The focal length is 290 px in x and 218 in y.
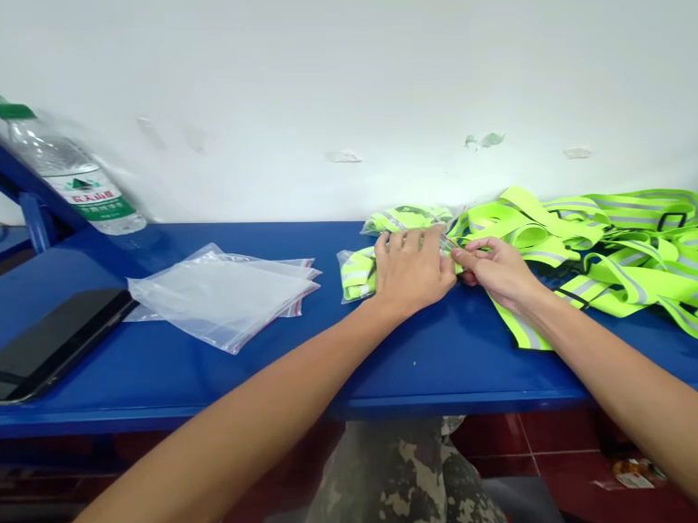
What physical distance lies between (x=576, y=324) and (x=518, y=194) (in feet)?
1.044

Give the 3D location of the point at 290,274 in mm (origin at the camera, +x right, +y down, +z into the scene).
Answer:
(-73, 23, 401)

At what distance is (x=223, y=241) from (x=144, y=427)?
39.2cm

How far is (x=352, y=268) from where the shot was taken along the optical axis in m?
0.367

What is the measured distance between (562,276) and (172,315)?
1.537ft

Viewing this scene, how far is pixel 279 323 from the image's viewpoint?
34.9cm

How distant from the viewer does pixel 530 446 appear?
739mm

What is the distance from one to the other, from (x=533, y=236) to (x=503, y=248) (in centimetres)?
13.9

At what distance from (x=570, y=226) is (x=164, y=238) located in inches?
28.52

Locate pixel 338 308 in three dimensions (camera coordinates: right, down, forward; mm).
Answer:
(-11, 77, 360)

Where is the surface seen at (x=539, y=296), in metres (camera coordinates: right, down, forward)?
(0.179, 0.044, 0.241)

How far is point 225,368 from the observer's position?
1.066ft

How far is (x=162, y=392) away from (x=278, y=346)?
4.93 inches

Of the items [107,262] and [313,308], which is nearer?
[313,308]

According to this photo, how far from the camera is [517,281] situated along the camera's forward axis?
25.4 cm

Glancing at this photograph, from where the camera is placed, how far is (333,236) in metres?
0.558

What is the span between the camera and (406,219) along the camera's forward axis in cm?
44.8

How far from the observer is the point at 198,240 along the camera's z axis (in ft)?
2.122

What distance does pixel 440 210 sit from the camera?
1.501 feet
